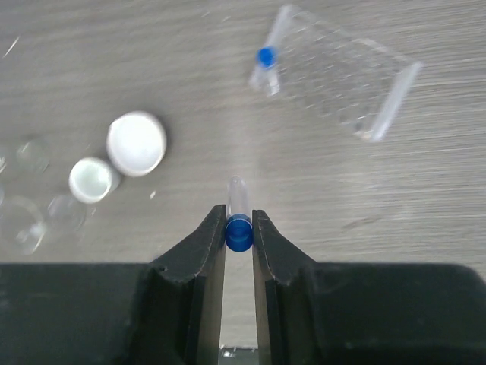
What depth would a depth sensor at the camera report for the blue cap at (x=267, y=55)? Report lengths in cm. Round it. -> around 22 cm
